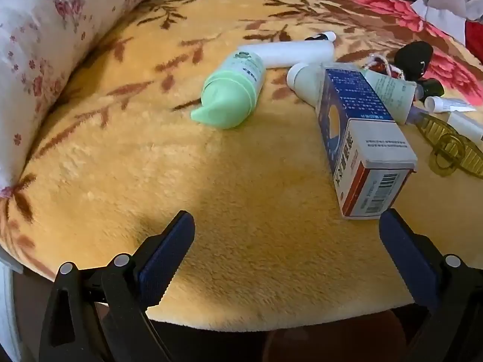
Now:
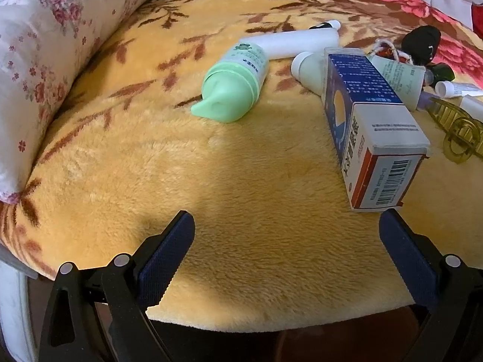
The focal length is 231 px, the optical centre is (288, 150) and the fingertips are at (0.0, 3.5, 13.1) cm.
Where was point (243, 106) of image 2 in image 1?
[241, 113]
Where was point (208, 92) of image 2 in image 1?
[208, 99]
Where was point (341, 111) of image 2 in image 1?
[336, 124]
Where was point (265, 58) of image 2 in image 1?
[263, 67]
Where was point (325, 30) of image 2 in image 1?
[321, 41]
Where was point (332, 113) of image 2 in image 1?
[325, 125]
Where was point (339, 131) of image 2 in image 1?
[333, 143]
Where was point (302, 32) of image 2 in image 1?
[299, 42]
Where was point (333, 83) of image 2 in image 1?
[329, 97]
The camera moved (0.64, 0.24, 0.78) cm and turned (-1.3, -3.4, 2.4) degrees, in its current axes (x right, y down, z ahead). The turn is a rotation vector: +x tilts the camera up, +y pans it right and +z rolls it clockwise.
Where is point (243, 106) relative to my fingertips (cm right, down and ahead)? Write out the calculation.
Same point in image 1: (241, 113)
Lens distortion: small
Corrected for the turn = (241, 113) rotated by (1.3, 3.4, -2.4) degrees = (253, 110)
Shift in x = 253 − 243 = 10 px
Pixels from centre = 253 − 288 = -35 px
Depth = (focal length × move right − pixels from centre × move ahead) ÷ shift = (231 × 0.64 − (-35) × 0.78) ÷ 10 = (147.84 − (-27.3)) ÷ 10 = 175.14 ÷ 10 = 17.5 cm
Right of the camera ≈ -3.5 cm
Down from the camera ≈ -3.5 cm
Offset = (right, down, depth) − fingertips = (-3.5, -3.5, 17.5) − (0.0, 3.5, 13.1) = (-3.5, -7.0, 4.4) cm
Between the fingers? no
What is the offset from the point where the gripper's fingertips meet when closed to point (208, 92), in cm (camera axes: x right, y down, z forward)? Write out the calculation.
Same point in image 1: (208, 99)
Lens distortion: small
Corrected for the turn = (208, 99) rotated by (1.3, 3.4, -2.4) degrees = (221, 98)
Shift in x = 221 − 208 = 13 px
Pixels from centre = 221 − 288 = -67 px
Depth = (focal length × move right − pixels from centre × move ahead) ÷ shift = (231 × 0.64 − (-67) × 0.78) ÷ 13 = (147.84 − (-52.26)) ÷ 13 = 200.1 ÷ 13 = 15.4 cm
Right of the camera ≈ -5.7 cm
Down from the camera ≈ -4.1 cm
Offset = (right, down, depth) − fingertips = (-5.7, -4.1, 15.4) − (0.0, 3.5, 13.1) = (-5.7, -7.6, 2.3) cm
Between the fingers? no
